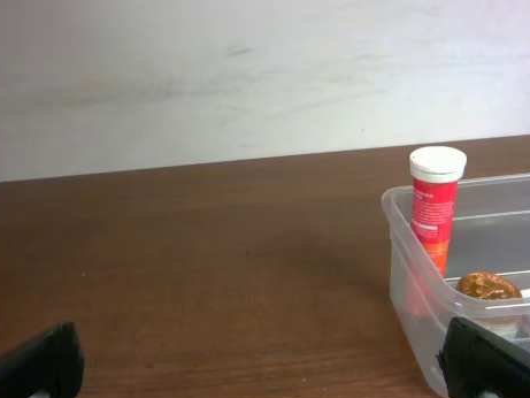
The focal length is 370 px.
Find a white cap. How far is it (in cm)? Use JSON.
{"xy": [437, 161], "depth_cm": 24.2}
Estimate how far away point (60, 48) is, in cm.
54.3
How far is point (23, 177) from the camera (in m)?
0.65
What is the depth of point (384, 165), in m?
0.56
